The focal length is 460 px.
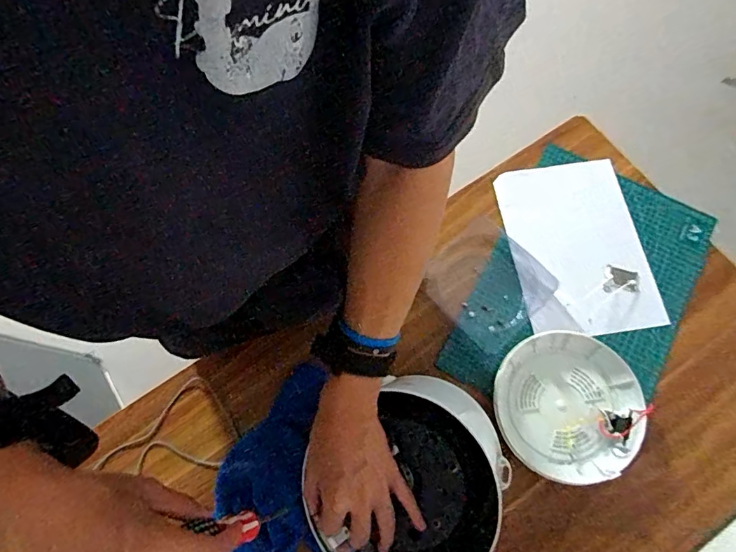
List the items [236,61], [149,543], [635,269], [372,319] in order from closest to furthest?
[236,61] < [149,543] < [372,319] < [635,269]

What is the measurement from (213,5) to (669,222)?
80.0 centimetres

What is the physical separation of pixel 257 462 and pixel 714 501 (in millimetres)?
629

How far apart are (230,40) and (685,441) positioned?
2.615ft

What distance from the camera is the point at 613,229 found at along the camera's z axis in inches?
30.48

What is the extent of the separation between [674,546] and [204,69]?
0.789m

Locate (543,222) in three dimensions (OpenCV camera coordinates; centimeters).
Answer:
(29.4, -9.0, 78.7)

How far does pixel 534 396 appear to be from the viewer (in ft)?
2.226

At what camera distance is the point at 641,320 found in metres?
0.713

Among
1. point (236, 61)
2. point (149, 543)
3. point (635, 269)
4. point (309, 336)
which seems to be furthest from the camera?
point (635, 269)

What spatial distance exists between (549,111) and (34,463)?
5.135 ft

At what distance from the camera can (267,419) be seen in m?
0.631

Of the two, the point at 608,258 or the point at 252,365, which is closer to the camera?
the point at 252,365

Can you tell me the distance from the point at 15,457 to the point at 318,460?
0.257m

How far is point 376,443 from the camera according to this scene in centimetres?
45.5

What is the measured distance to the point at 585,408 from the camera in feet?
2.197

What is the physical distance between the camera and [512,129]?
1.451 m

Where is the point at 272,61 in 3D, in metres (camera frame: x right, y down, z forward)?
(-0.049, -0.110, 0.235)

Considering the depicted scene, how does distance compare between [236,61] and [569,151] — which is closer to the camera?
[236,61]

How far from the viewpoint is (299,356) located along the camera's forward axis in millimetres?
636

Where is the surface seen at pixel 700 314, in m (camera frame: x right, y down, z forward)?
(0.529, 0.061, 0.752)

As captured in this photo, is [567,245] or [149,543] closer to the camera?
[149,543]

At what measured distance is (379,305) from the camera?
39.4 centimetres
